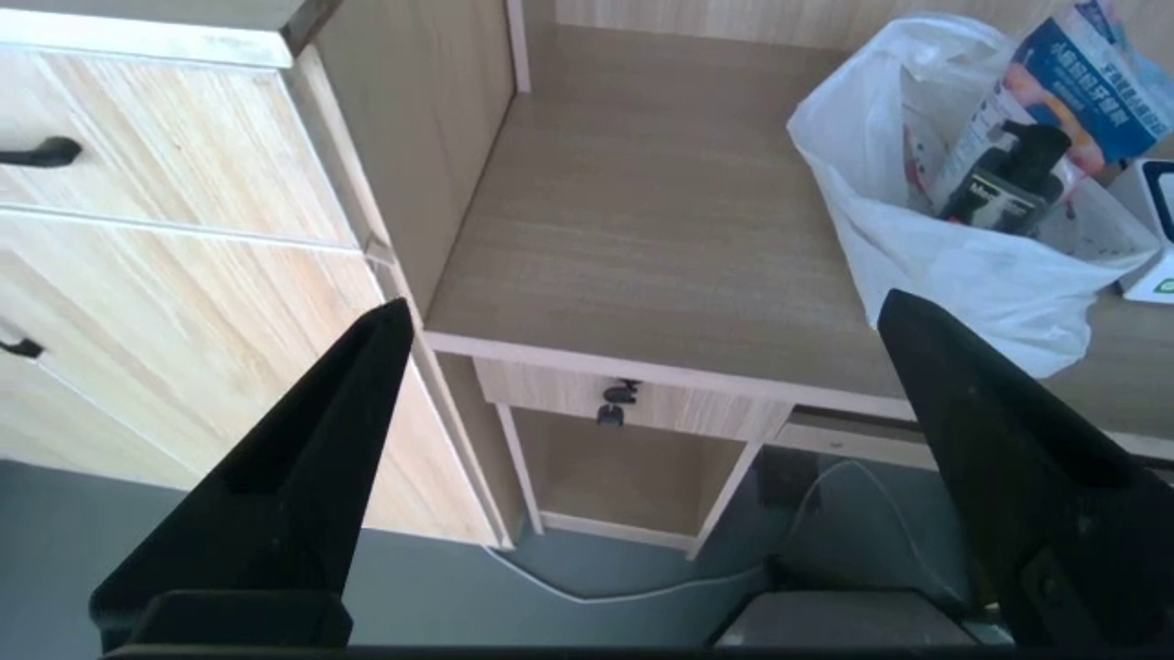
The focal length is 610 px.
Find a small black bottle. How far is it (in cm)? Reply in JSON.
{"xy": [1009, 191], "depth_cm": 45.5}
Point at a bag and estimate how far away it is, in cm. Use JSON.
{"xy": [1017, 285], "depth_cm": 41.8}
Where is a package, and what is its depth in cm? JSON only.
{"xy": [1143, 186], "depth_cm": 49.7}
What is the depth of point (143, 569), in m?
0.072
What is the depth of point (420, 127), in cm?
43.5
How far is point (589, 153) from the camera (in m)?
0.611
